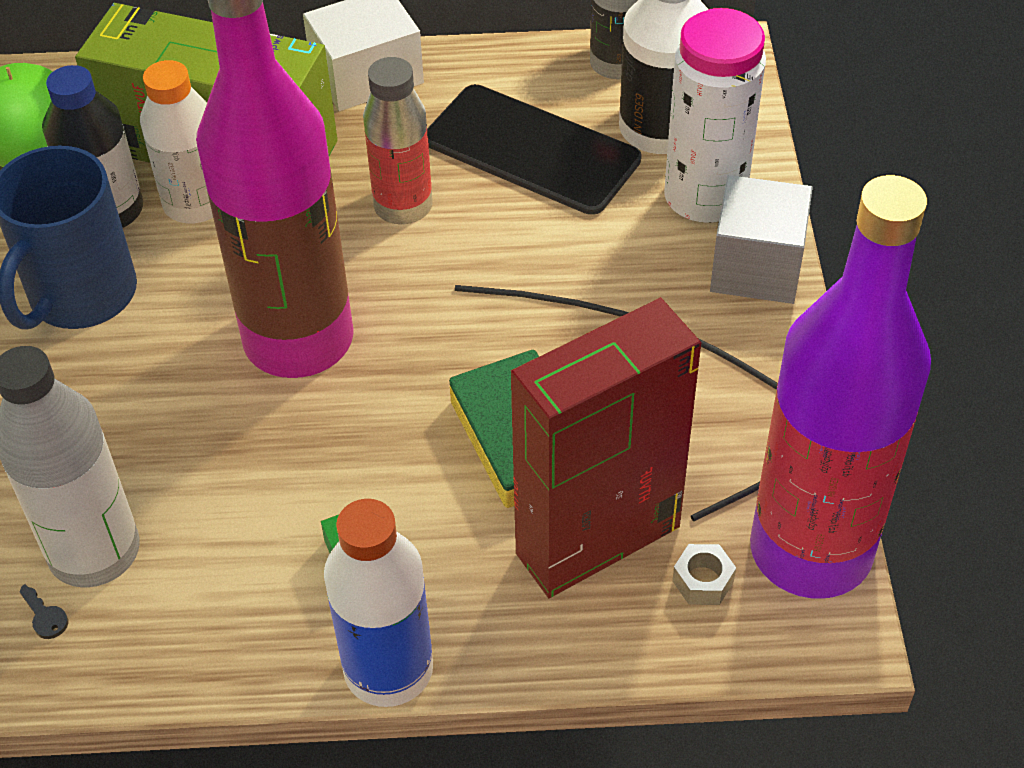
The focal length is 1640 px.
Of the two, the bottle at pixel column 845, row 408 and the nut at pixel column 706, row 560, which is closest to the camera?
The bottle.

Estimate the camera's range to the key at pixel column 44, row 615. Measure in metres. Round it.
Looks like 0.98 metres.

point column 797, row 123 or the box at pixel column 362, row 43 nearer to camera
Looks like the box at pixel column 362, row 43.

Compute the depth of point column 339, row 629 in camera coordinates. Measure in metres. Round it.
Maybe 0.89 metres.

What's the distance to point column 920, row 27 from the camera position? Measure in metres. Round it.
It's roughly 2.66 metres from the lens.

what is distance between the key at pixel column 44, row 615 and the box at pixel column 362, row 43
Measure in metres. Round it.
0.49 metres

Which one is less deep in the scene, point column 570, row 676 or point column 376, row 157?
Point column 570, row 676 is in front.

